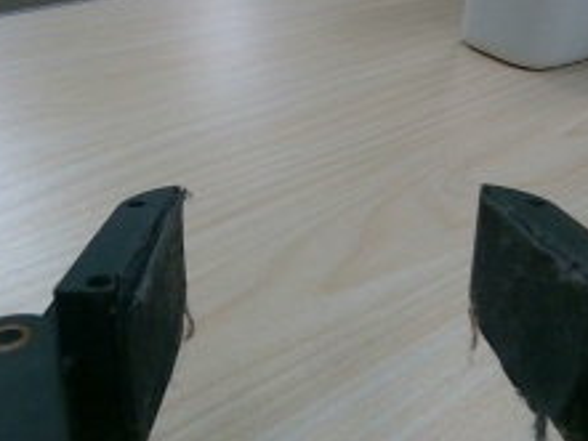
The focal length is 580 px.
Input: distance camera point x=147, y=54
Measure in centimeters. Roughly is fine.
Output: Approximately 35cm.
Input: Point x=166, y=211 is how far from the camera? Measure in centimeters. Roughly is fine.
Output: Approximately 9cm.
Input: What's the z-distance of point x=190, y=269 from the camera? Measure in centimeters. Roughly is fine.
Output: Approximately 19cm.
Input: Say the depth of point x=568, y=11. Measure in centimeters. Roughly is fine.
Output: Approximately 31cm.
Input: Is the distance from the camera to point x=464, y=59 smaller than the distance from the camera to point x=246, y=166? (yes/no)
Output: No.
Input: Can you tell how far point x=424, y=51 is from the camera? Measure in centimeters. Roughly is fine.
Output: Approximately 36cm.
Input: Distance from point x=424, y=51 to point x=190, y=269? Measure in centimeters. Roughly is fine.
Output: Approximately 23cm.
